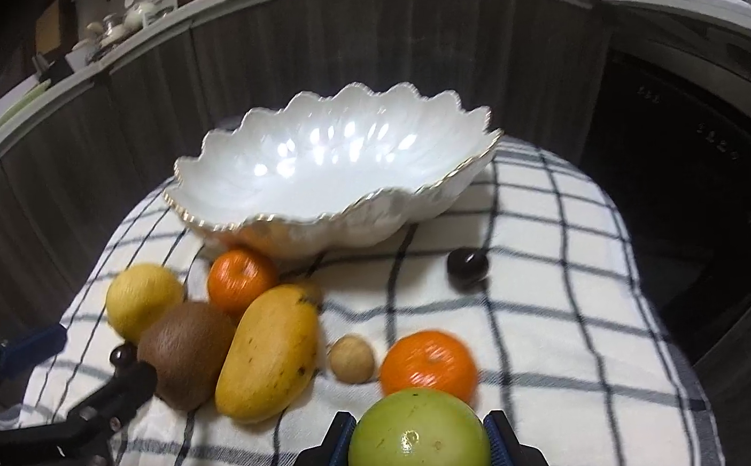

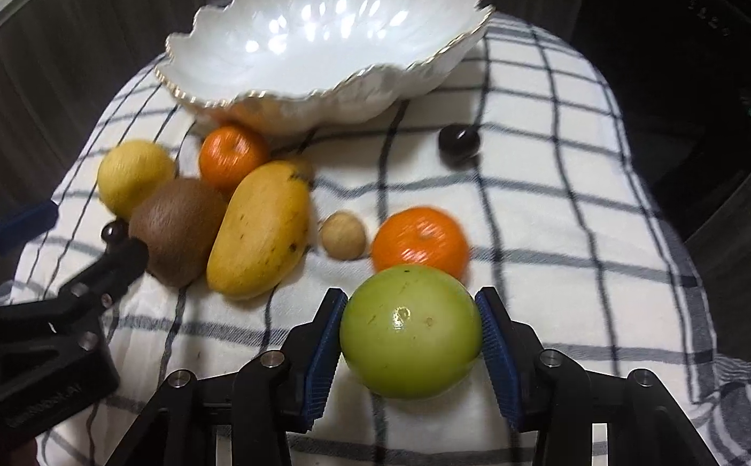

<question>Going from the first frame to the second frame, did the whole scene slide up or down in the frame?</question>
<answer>up</answer>
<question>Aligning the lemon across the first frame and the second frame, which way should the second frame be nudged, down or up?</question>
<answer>down</answer>
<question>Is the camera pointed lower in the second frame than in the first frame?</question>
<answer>yes</answer>
